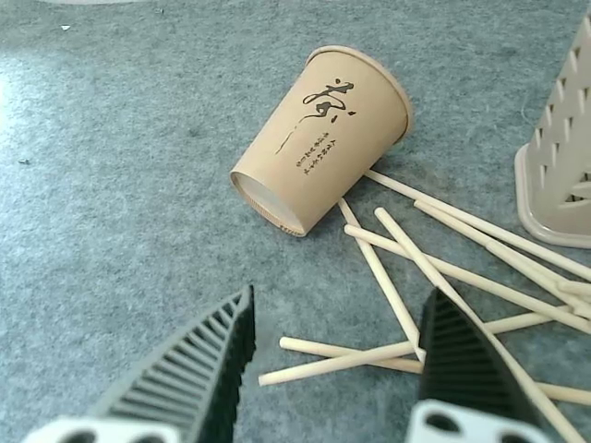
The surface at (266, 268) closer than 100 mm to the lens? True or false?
False
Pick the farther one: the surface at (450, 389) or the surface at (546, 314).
The surface at (546, 314)
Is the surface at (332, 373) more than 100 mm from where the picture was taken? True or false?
True
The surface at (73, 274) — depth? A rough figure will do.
238 mm
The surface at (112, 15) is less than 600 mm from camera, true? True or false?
True
